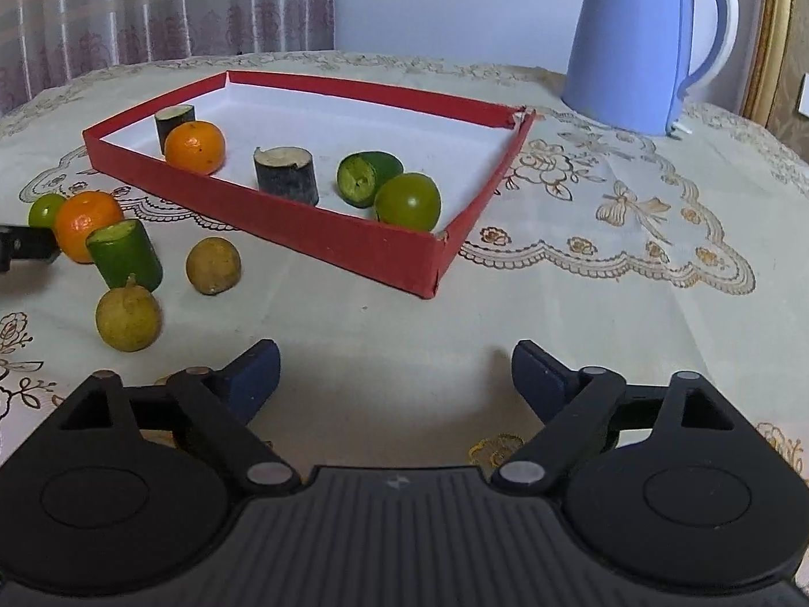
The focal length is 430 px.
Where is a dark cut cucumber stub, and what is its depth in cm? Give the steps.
Pixel: (363, 173)
Edge pixels: (342, 198), (385, 152)
Size in the image = √((385 − 342)² + (198 − 152)²) = 63 px
True size ≈ 3.7 cm
Distance from the camera = focal length × true size / size in the image = 430 × 3.7 / 63 = 25.3 cm
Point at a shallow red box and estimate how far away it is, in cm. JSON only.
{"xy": [462, 142], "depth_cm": 33.4}
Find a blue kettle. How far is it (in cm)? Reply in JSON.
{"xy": [629, 77], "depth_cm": 39.8}
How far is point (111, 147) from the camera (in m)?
0.257
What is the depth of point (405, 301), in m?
0.194
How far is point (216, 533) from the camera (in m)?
0.042
